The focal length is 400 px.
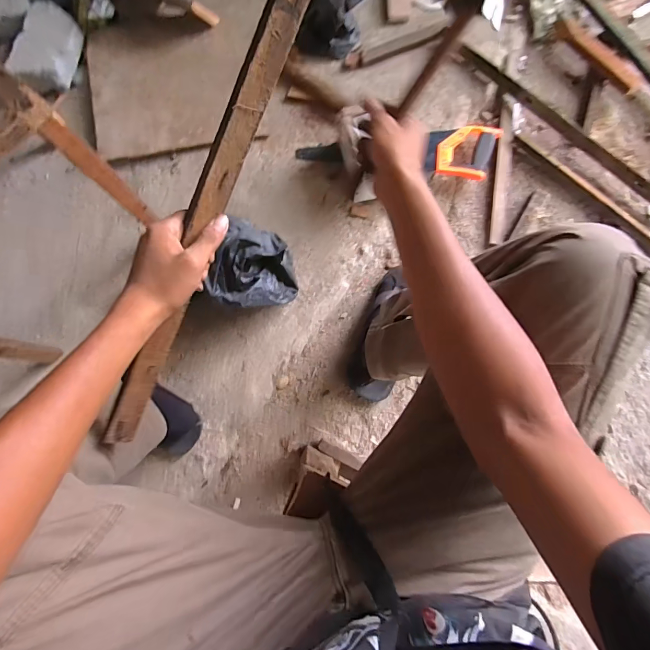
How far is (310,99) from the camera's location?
85.0cm

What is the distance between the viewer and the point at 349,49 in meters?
0.862

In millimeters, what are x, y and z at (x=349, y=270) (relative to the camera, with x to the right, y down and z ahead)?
(47, -117, 815)

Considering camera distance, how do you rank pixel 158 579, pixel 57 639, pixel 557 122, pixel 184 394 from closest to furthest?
pixel 57 639 → pixel 158 579 → pixel 184 394 → pixel 557 122

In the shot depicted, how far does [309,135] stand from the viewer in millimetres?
843

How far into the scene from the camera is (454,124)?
854 millimetres

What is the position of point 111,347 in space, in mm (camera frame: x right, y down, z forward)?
(-176, 16, 316)

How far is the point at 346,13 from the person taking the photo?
82.2 centimetres

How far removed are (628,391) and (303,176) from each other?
0.773 metres

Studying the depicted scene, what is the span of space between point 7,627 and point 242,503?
498 mm

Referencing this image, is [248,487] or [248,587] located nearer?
[248,587]

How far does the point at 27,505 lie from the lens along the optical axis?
0.260m

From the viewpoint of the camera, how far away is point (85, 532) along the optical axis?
1.075 ft

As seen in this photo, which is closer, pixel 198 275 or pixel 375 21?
pixel 198 275

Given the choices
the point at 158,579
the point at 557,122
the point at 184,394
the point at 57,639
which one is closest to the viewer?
the point at 57,639

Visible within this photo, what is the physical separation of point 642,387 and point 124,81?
49.71 inches

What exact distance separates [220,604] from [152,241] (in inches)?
12.98

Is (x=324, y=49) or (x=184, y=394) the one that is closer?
(x=184, y=394)

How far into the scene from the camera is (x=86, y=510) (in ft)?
1.079

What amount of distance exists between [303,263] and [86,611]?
1.999 ft

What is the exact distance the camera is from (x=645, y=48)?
34.90 inches

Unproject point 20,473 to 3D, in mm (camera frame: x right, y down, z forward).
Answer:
(-198, 94, 257)

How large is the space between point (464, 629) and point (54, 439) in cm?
34.5
